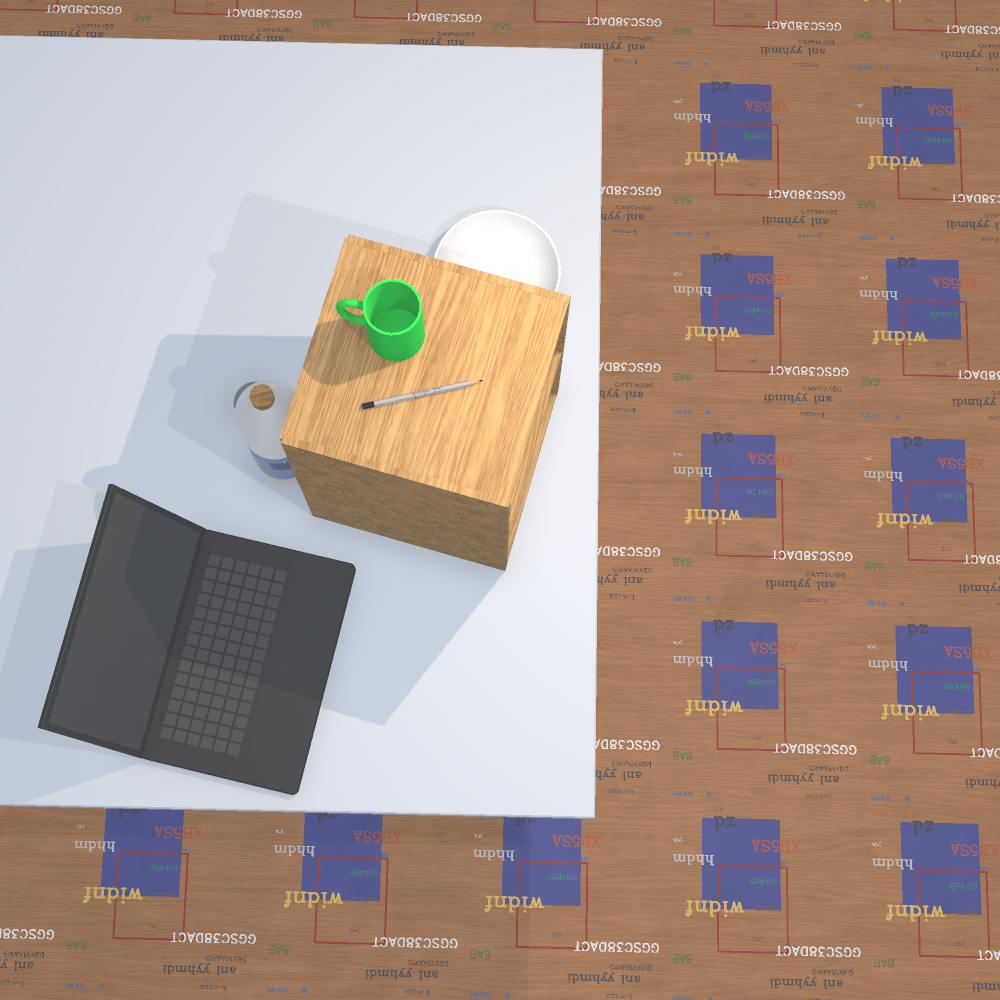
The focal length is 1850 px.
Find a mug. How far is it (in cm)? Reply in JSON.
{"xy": [389, 319], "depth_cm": 223.5}
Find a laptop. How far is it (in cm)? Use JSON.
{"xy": [197, 647], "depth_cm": 255.0}
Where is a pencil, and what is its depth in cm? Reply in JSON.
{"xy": [419, 394], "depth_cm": 221.1}
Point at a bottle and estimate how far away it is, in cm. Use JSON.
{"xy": [265, 427], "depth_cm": 236.1}
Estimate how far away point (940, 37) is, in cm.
348.5
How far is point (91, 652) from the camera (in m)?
2.414
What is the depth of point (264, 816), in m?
3.157
